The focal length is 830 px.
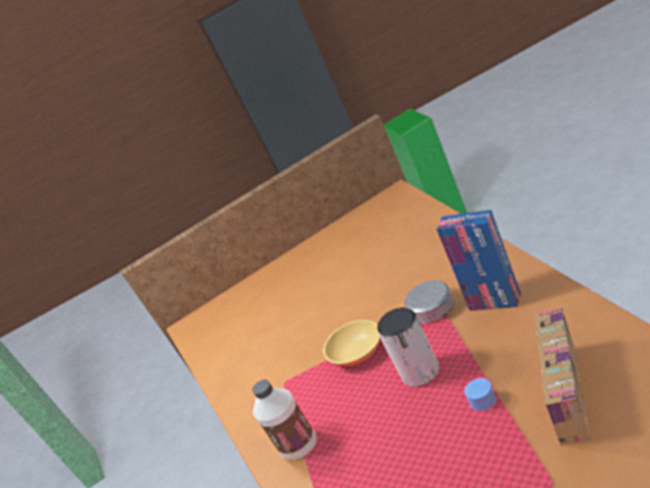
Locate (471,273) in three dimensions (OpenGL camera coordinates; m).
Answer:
(0.245, -0.049, -1.380)

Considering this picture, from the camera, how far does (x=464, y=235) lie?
1334 mm

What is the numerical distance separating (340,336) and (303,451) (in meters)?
0.26

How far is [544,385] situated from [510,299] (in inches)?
11.72

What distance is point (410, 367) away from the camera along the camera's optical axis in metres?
1.30

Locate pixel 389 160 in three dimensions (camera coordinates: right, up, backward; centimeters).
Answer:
(14.7, 18.8, -189.3)

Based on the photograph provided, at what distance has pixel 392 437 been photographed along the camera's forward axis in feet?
4.14

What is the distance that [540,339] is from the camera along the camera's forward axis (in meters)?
1.18

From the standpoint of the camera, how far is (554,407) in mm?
1077

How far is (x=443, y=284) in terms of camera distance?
4.812ft

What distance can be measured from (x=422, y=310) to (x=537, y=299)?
198 mm

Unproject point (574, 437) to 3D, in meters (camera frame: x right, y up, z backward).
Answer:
(0.342, -0.265, -1.105)

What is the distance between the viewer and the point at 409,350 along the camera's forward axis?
1.29 meters

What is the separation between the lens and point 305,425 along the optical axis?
130.8 centimetres

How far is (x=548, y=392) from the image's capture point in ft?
3.58
